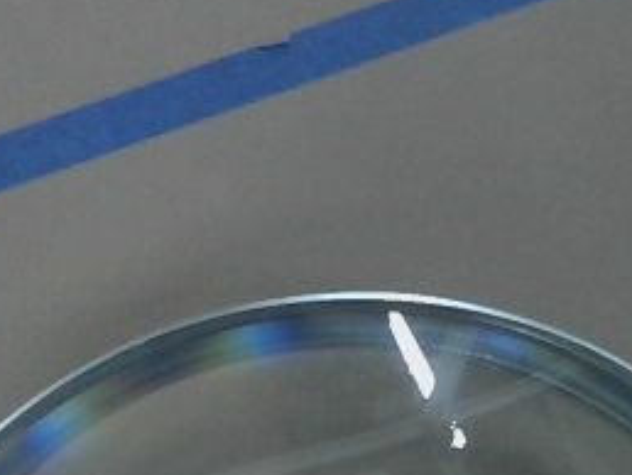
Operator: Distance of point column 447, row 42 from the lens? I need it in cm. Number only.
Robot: 21.6
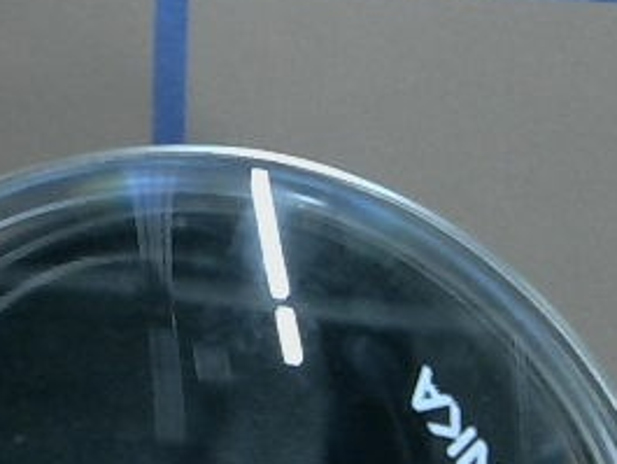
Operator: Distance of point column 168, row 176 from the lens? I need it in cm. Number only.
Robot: 21.9
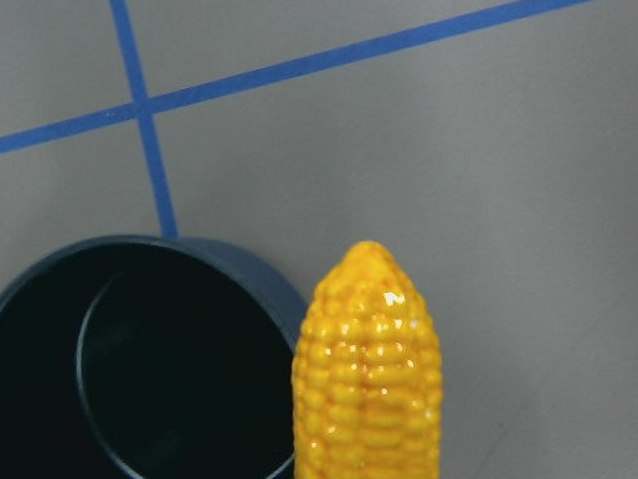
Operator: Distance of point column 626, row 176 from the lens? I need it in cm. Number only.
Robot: 31.0
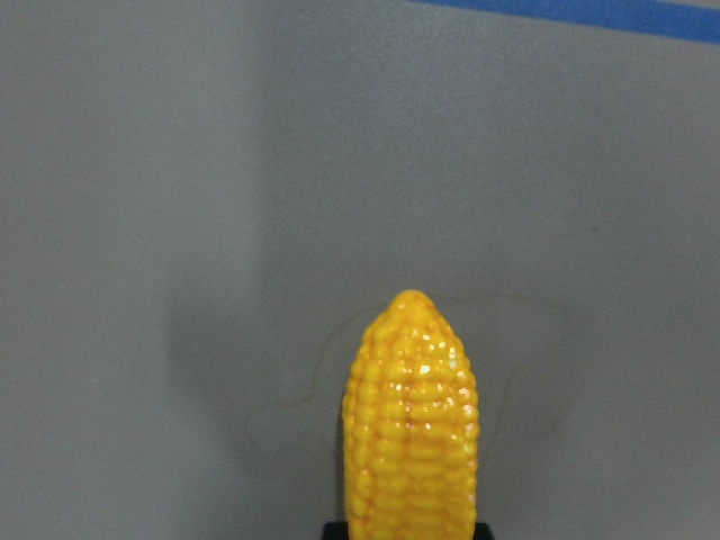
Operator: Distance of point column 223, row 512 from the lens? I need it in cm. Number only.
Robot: 17.3
